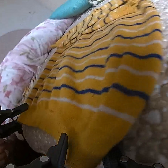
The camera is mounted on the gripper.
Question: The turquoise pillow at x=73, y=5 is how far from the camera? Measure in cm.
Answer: 78.0

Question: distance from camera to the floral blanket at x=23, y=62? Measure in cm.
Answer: 67.6

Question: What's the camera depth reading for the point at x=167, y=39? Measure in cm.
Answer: 11.5

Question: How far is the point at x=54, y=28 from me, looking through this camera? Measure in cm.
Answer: 82.7

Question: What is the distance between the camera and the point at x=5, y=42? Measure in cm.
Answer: 127.0

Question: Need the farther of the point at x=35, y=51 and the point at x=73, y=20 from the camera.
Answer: point at x=73, y=20

